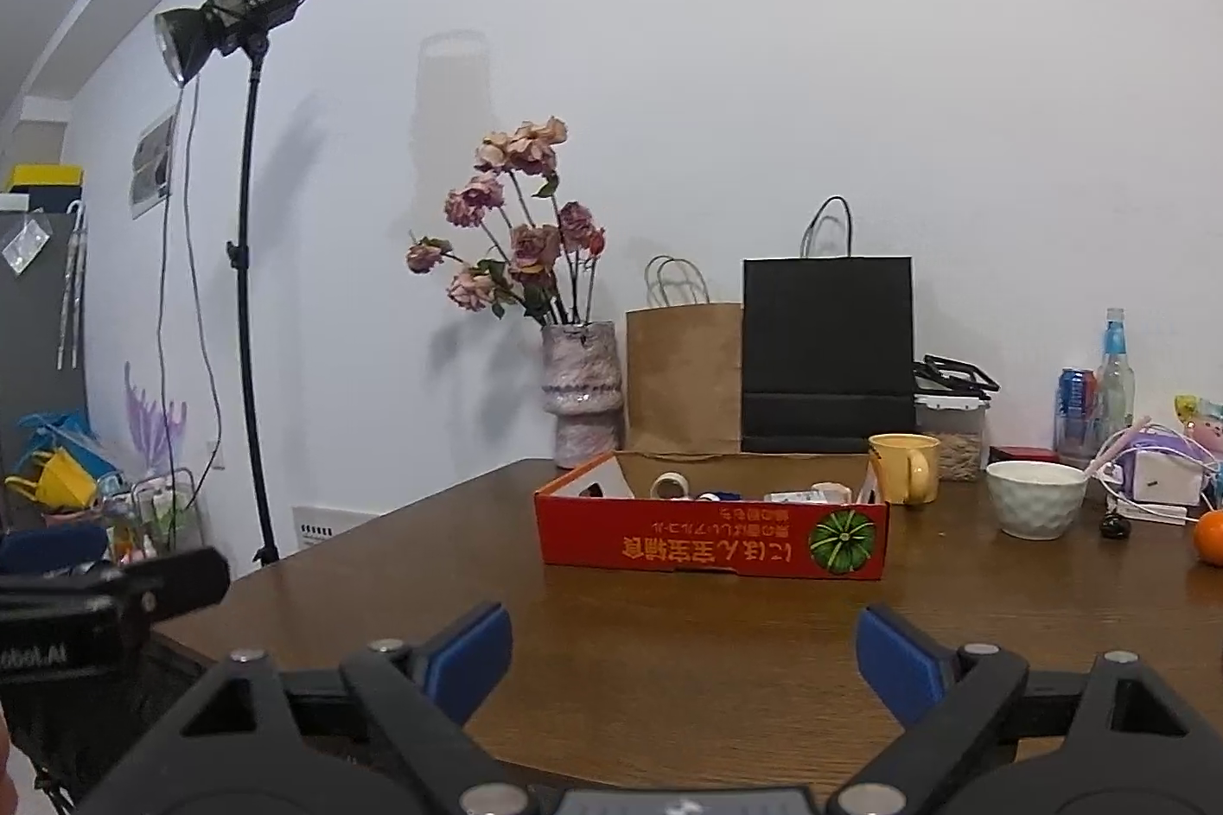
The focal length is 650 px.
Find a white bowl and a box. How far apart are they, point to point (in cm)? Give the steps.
White bowl: at (1037, 499), depth ~ 59.4 cm
Box: at (595, 518), depth ~ 59.0 cm
Gap across the image ~ 44.6 cm
Depth gap = 59.4 - 59.0 = 0.4 cm
Distance = sqrt(gap across the image**2 + depth gap**2) = sqrt(44.6**2 + 0.4**2) = 44.6 cm
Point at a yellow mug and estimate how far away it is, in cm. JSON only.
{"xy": [907, 459], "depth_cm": 76.3}
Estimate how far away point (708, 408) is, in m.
1.007
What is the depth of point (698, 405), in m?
1.013
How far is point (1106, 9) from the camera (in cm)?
73.0
